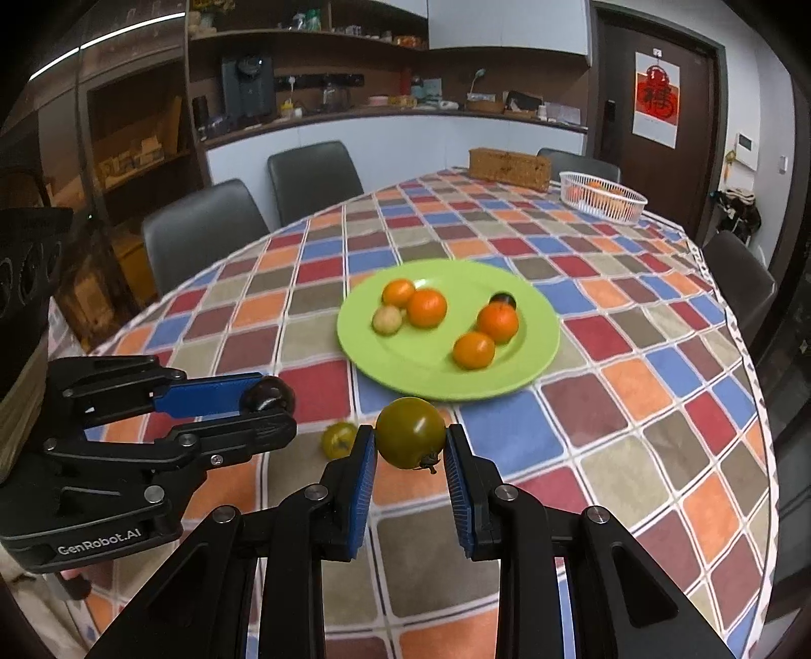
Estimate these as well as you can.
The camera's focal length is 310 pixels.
Q: The green tomato located at (x=409, y=431) width in inches?
A: Roughly 1.0 inches
Q: Which one is less deep in the scene, the white basket or the dark purple fruit located at (x=271, y=392)?
A: The dark purple fruit
Q: Which is more close to camera, the wicker box located at (x=525, y=170) or the green plate?
A: The green plate
